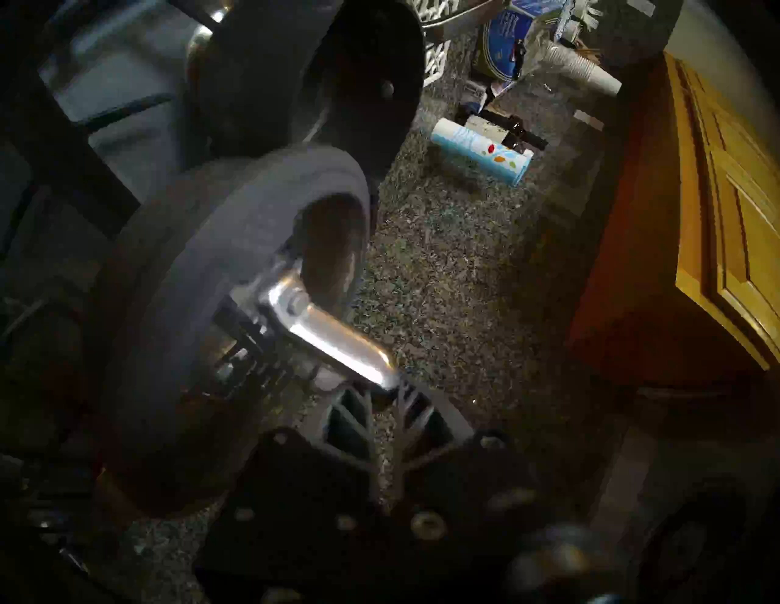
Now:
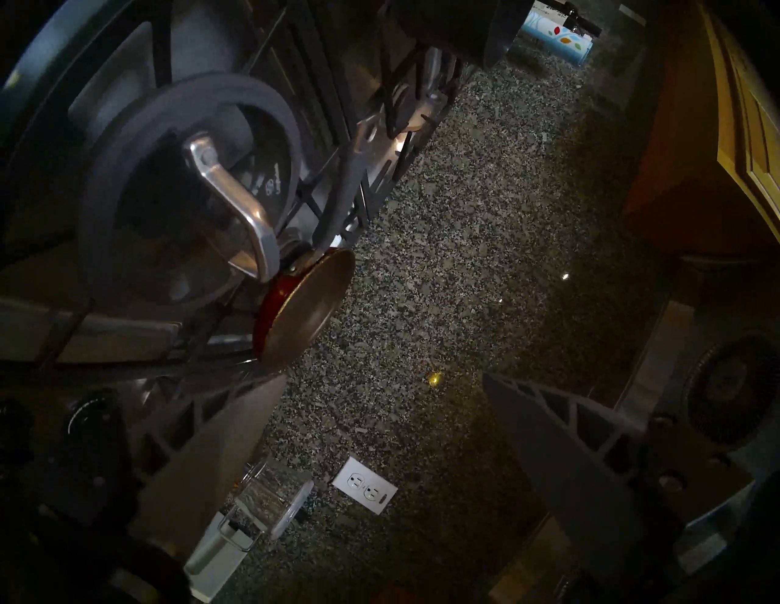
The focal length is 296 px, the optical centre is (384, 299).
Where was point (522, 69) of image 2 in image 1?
[458, 191]
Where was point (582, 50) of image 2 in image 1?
[517, 168]
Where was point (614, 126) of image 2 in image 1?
[556, 246]
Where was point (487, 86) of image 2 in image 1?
[420, 209]
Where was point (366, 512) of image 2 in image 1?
out of view
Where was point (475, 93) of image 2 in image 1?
[407, 216]
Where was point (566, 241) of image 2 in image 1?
[498, 378]
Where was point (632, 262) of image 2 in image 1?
[578, 400]
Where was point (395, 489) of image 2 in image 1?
out of view
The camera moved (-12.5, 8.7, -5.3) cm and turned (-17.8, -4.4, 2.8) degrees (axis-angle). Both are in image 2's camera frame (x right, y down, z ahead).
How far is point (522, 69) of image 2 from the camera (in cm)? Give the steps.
In image 1: (458, 191)
Lens distortion: too large to triangulate
Depth ≈ 63.8 cm
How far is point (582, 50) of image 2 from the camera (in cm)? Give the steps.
In image 1: (517, 168)
Lens distortion: too large to triangulate
Depth ≈ 49.2 cm
